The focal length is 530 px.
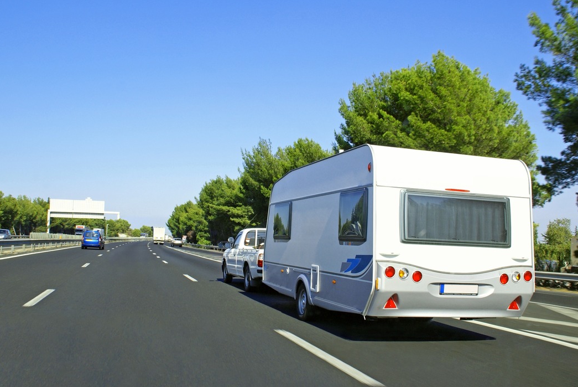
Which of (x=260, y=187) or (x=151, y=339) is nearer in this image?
(x=151, y=339)

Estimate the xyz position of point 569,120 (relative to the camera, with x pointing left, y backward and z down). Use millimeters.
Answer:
(-11444, -21799, -2980)

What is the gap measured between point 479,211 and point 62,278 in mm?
13134

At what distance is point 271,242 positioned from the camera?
39.0 feet

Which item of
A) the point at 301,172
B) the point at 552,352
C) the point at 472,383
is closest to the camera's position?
the point at 472,383

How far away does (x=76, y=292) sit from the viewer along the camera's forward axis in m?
12.7

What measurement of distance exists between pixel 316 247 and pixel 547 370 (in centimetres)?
410

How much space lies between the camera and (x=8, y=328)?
7883 mm

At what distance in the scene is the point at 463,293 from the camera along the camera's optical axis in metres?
7.48

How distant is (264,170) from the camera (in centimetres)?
4864

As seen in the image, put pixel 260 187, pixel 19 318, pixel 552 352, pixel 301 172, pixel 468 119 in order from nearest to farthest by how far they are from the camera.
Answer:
pixel 552 352
pixel 19 318
pixel 301 172
pixel 468 119
pixel 260 187

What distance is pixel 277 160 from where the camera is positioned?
48628 mm

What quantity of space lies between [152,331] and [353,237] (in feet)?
11.0

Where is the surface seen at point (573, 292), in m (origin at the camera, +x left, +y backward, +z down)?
(-10.18, -19.06, 3.52)

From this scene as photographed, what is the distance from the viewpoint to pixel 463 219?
7.71 meters

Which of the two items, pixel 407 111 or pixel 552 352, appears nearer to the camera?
pixel 552 352

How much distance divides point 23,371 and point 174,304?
18.6 feet

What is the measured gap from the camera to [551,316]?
11237 mm

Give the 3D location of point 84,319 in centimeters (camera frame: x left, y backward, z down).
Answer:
(346, -894, 212)

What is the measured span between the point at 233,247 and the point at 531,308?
28.1 feet

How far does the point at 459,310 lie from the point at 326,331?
2.11 metres

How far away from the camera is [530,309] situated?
40.6 feet

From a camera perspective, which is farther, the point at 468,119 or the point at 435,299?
the point at 468,119
